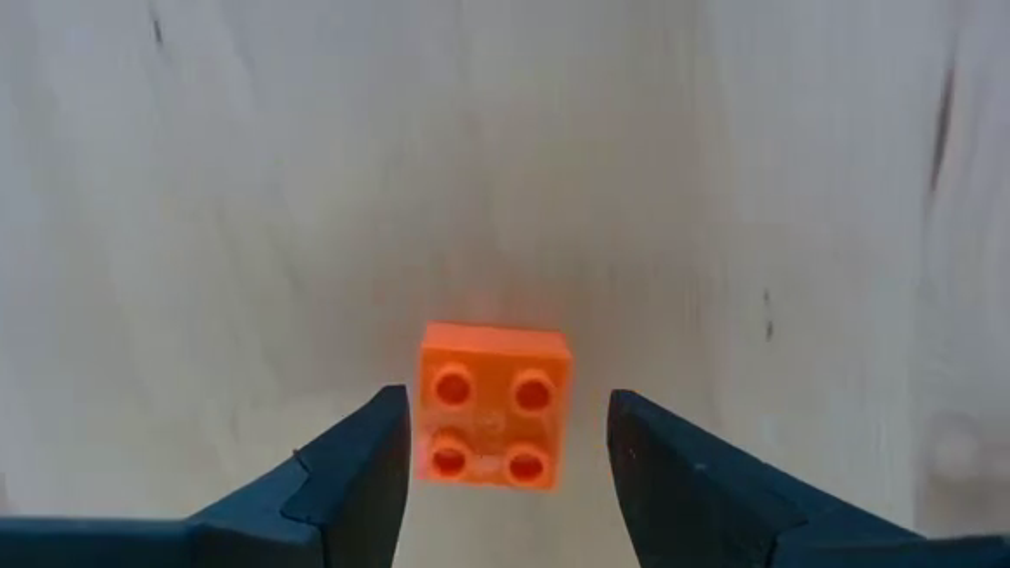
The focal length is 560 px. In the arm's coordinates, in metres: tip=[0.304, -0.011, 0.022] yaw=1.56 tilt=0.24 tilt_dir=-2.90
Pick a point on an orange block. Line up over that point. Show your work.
Orange block: pixel (493, 403)
Going straight down, the gripper lands at: (510, 411)
Offset right in the image ≈ -0.004 m
Offset up in the image ≈ 0.002 m
Image right, in the arm's axes = (cos(yaw), sin(yaw)) = (cos(1.56), sin(1.56)) = (0.011, 1.000)
Image up, in the arm's axes = (-sin(yaw), cos(yaw)) = (-1.000, 0.011)
Move = offset right * image right + offset up * image up = -0.004 * (0.011, 1.000) + 0.002 * (-1.000, 0.011) = (-0.002, -0.004) m
New position = tip + move = (0.304, -0.011) + (-0.002, -0.004) = (0.302, -0.015) m
Distance to move = sqrt((-0.002)^2 + (-0.004)^2) = 0.004 m
Lined up already (within 0.02 m)? 0.004 < 0.02, so yes
